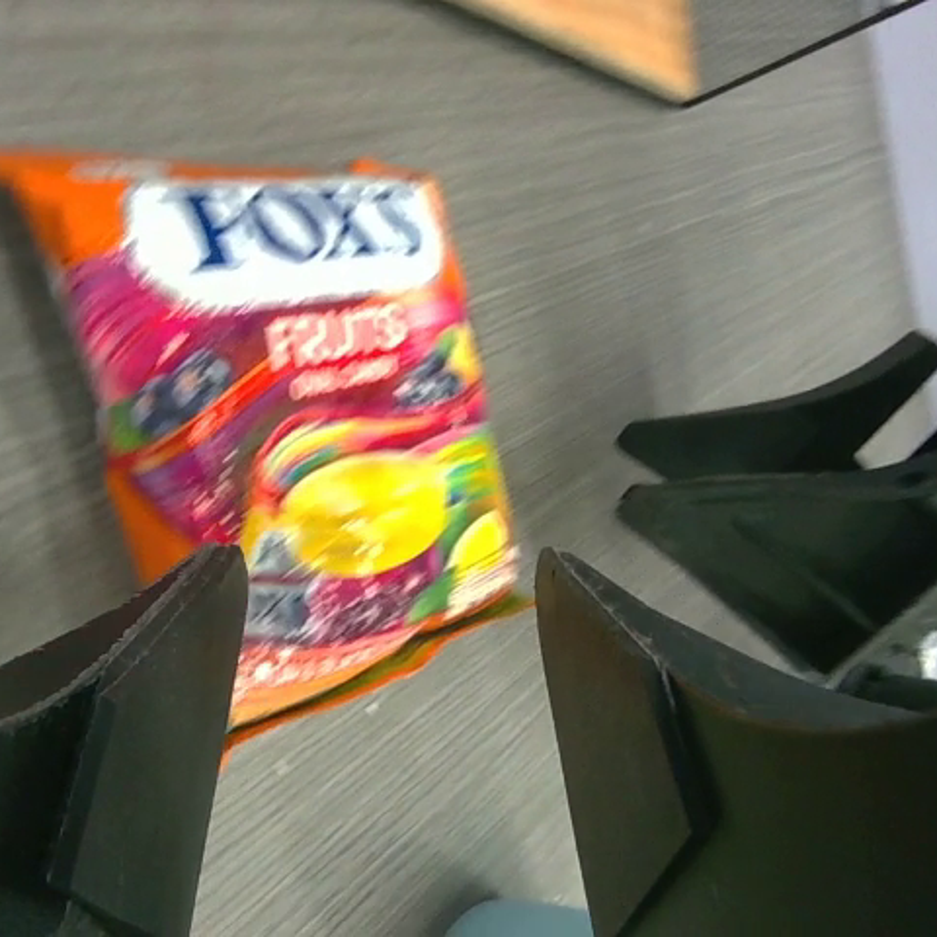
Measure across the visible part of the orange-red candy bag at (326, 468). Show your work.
Real size ≈ 13.0 cm
Opposite edges: (194, 166), (403, 645)
Size in pixels = sqrt((403 - 194)^2 + (645 - 166)^2) = 523 px
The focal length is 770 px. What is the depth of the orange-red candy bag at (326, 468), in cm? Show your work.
Distance = focal length * real size / size in pixels = 770 * 13.0 / 523 = 19.1 cm
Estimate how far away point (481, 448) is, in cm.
22.7
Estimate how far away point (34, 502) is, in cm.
17.7
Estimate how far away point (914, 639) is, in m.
0.226
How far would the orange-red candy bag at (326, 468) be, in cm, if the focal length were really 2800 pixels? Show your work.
Distance = focal length * real size / size in pixels = 2800 * 13.0 / 523 = 69.6 cm
